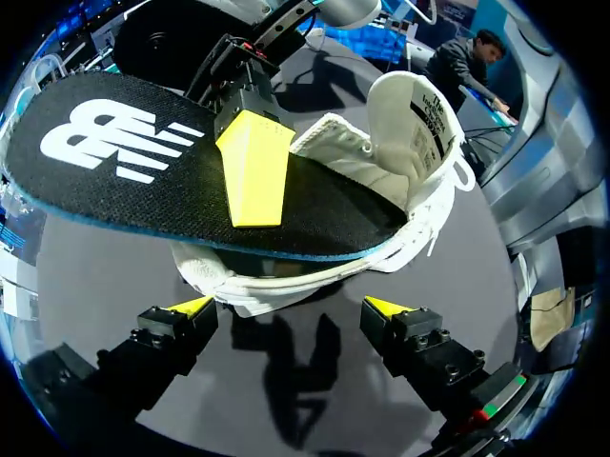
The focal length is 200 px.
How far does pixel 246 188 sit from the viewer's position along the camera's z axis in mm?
63

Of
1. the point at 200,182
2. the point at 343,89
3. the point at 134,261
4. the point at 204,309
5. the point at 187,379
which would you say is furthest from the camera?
the point at 343,89

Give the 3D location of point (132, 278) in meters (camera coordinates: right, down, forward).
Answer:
(-0.199, 0.061, 0.175)

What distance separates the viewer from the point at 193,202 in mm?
56

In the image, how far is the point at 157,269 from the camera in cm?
18.3

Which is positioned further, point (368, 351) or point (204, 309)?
point (368, 351)

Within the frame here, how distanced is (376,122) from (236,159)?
95 mm

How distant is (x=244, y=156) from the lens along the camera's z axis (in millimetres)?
61

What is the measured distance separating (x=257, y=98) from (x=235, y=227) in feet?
0.163

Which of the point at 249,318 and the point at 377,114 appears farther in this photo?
the point at 249,318

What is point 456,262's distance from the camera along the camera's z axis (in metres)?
0.200

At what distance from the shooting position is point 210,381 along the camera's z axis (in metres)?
0.142

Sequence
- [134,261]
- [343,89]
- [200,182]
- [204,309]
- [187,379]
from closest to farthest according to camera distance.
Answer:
[200,182]
[204,309]
[187,379]
[134,261]
[343,89]

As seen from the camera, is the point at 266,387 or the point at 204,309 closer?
the point at 204,309

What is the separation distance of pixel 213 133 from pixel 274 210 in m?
0.043

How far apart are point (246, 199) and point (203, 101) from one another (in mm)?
78

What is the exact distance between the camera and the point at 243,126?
60mm

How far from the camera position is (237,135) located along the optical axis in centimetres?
6.2

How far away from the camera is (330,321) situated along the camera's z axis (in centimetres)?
17.5

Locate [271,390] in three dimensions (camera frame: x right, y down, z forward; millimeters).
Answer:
(-26, 155, 144)

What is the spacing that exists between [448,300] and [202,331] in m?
0.251

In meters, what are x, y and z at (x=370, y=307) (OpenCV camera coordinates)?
(0.038, 0.042, 0.095)

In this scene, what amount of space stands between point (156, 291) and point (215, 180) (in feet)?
0.616
